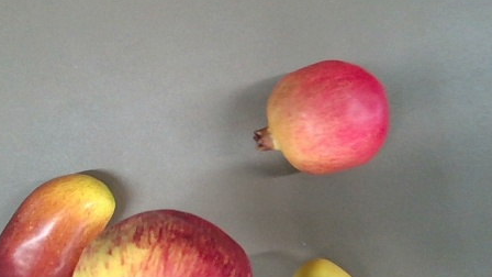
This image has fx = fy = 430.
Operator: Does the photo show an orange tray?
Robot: no
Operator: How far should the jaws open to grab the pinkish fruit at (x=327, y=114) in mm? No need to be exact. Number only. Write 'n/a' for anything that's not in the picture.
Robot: 77
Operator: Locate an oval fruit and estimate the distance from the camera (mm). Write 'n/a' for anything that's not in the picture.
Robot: (x=44, y=241), 294 mm
